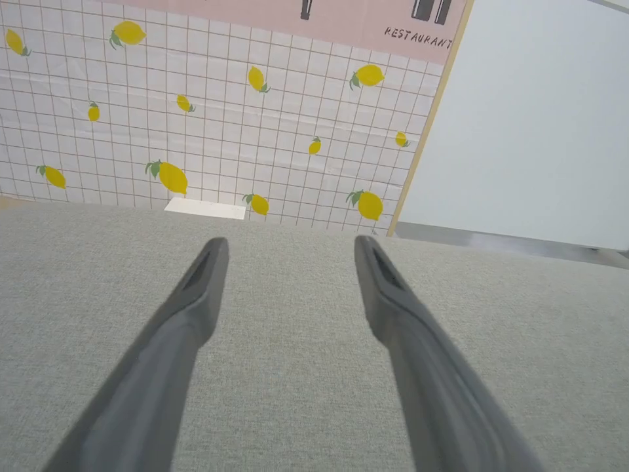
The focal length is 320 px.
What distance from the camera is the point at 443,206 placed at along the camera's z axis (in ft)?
3.951

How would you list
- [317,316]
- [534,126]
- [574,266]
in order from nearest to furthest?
1. [317,316]
2. [574,266]
3. [534,126]

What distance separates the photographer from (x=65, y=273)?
0.273m

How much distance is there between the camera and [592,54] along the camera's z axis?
98.2 cm

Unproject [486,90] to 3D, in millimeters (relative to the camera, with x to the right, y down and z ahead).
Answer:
(522, -446, 1000)

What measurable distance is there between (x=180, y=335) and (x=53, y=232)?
369mm

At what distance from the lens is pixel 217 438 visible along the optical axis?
19.0cm

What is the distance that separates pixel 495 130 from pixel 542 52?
0.243m

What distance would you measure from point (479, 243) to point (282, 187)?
32.99 inches

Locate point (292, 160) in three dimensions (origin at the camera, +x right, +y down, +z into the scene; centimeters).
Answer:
(-6.3, -21.5, 88.9)

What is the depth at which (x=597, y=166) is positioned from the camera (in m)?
1.188

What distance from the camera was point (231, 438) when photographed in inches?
7.55

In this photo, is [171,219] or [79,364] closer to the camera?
[79,364]

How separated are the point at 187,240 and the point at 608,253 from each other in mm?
1732

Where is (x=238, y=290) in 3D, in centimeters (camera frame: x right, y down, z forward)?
(-7.3, 5.2, 30.2)

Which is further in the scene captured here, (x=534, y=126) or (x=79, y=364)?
(x=534, y=126)

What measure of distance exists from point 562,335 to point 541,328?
2.0 centimetres

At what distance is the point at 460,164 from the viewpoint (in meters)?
1.121

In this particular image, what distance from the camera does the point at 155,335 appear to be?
0.068 meters

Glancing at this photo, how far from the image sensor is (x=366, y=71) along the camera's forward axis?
79.9 cm

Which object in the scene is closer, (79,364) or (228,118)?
(79,364)

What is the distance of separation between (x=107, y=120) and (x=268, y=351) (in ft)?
2.719

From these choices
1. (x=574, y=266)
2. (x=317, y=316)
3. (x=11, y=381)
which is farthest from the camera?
(x=574, y=266)
